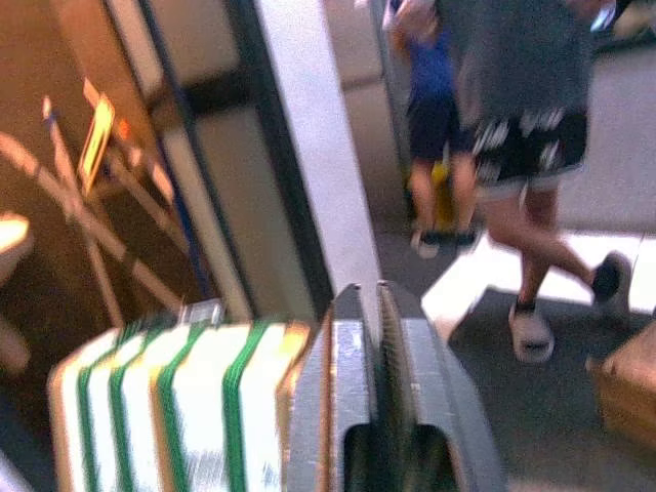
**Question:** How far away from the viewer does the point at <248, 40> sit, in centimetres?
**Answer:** Roughly 79.7 centimetres from the viewpoint.

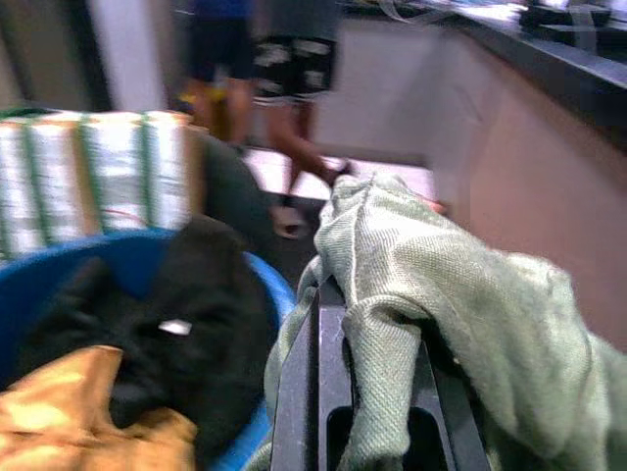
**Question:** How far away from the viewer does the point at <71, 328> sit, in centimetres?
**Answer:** Roughly 35.9 centimetres from the viewpoint.

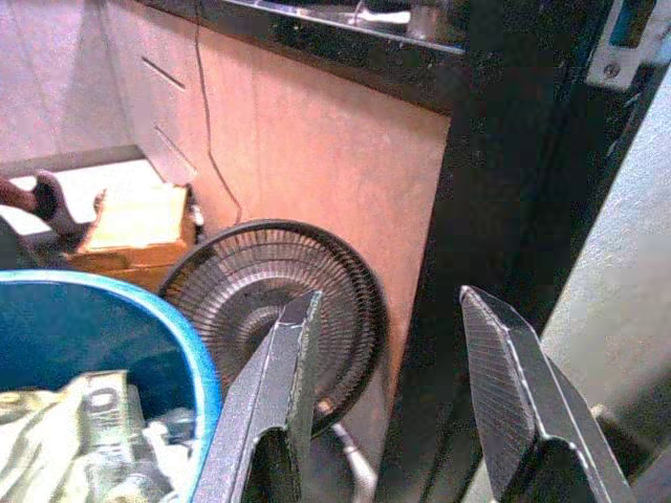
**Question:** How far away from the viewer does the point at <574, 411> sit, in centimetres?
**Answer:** Roughly 7.0 centimetres from the viewpoint.

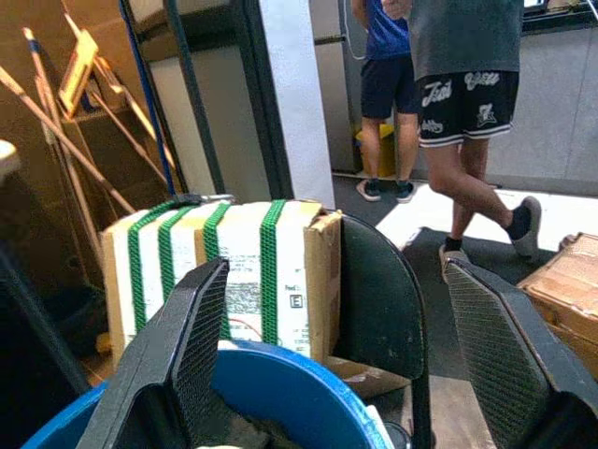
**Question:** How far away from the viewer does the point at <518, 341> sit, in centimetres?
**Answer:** Roughly 7.4 centimetres from the viewpoint.

